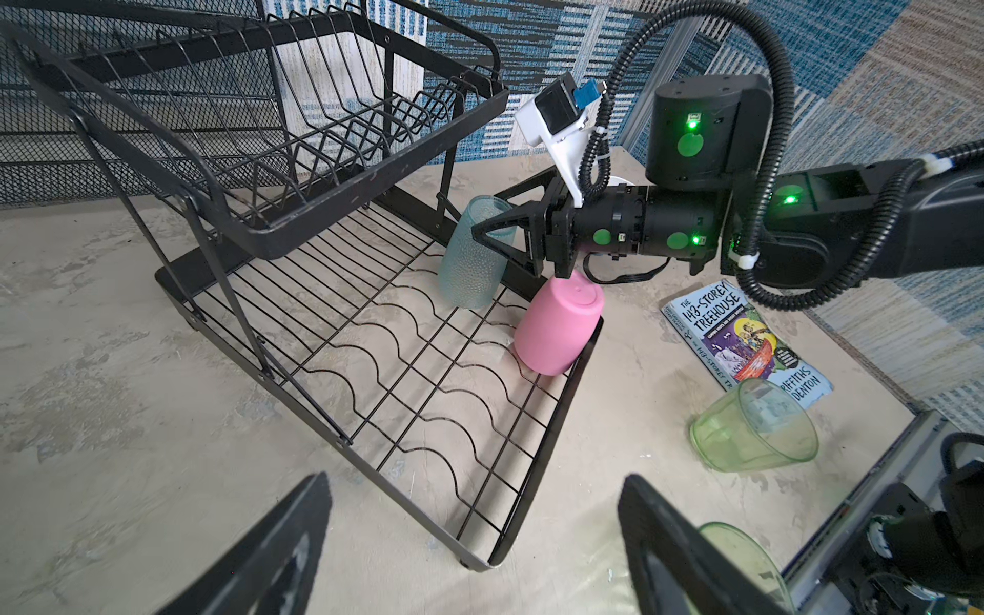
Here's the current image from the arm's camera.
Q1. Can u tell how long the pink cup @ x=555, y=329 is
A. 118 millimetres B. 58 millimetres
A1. A

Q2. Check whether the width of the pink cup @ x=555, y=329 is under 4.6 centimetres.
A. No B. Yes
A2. A

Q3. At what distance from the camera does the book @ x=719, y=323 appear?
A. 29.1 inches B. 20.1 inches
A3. B

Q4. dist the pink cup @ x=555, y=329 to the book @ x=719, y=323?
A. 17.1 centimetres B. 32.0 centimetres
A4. B

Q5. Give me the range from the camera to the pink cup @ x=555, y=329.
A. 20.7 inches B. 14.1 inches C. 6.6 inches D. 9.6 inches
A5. B

